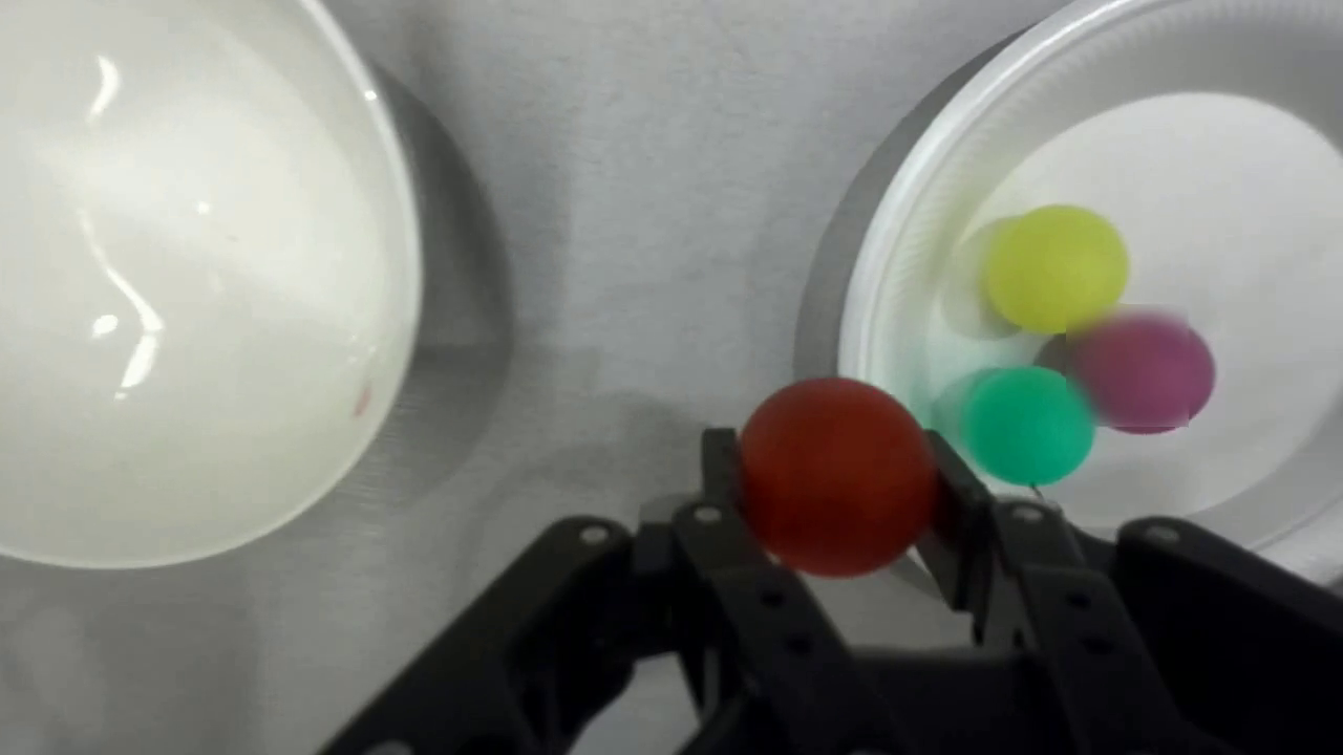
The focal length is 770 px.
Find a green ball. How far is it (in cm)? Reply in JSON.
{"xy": [1029, 427], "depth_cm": 24.4}
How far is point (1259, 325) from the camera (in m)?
0.27
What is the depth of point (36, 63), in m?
0.22
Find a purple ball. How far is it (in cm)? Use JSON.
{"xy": [1146, 372], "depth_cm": 24.0}
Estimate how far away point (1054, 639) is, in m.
0.09
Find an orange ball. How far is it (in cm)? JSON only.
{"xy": [837, 493], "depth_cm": 14.2}
